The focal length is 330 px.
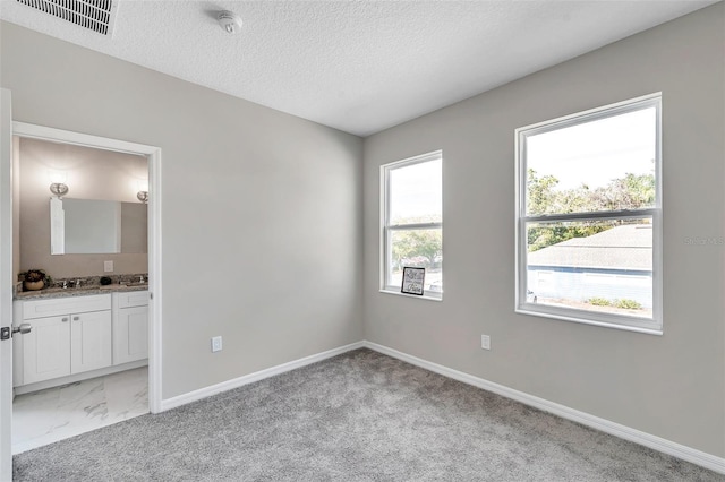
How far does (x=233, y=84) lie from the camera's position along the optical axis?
276 cm

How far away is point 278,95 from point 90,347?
292 cm

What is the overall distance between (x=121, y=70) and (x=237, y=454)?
2769 mm

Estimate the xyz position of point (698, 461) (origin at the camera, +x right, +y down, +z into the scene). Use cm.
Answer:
(194, 127, 190)

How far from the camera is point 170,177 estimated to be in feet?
8.61

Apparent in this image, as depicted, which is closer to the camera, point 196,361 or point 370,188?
point 196,361

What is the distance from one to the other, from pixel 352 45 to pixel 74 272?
140 inches

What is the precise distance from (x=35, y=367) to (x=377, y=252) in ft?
10.9

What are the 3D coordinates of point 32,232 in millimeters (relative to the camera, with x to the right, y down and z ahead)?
(-3213, -83, 3205)

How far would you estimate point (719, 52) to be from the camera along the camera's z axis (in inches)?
72.7

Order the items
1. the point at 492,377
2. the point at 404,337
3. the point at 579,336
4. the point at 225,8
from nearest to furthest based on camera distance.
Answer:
the point at 225,8, the point at 579,336, the point at 492,377, the point at 404,337

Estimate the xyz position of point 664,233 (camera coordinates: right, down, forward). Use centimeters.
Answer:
(186, -5, 203)

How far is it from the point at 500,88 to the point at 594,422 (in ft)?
8.66

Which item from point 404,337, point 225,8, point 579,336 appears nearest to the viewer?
point 225,8

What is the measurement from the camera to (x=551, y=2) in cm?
184

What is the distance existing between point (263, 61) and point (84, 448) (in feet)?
9.31

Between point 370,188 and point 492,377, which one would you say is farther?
point 370,188

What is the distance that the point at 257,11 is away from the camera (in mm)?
1913

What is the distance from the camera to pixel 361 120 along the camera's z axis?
3.58 meters

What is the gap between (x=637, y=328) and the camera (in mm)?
2135

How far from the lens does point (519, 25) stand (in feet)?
6.63

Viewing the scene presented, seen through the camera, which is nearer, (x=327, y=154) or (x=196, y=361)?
(x=196, y=361)

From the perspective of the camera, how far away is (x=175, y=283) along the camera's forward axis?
2.64 m
